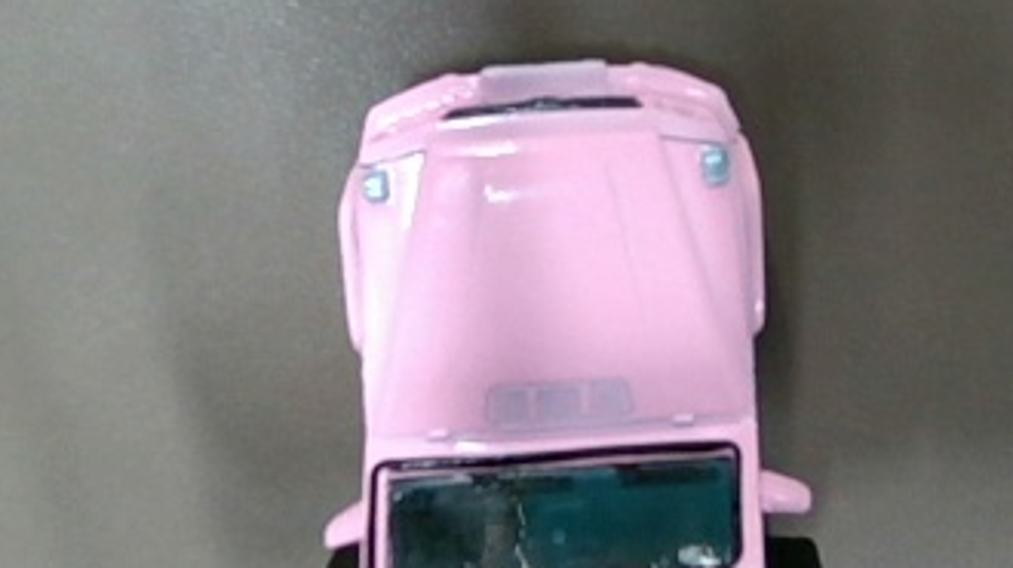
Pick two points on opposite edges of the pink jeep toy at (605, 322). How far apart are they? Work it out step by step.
Physical size ≈ 4.8 cm
Edges: (353, 340), (764, 312)
Size in the image = √((764 − 353)² + (340 − 312)²) = 412 px
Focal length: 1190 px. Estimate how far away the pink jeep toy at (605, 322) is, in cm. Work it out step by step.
Distance from the camera = focal length × physical size ÷ size in the image = 1190 × 4.8 ÷ 412 = 13.9 cm
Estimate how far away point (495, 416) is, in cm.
13.2
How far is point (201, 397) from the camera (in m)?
0.166
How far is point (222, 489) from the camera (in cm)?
16.9
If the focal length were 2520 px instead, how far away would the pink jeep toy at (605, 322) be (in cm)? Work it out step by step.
Distance from the camera = focal length × physical size ÷ size in the image = 2520 × 4.8 ÷ 412 = 29.4 cm
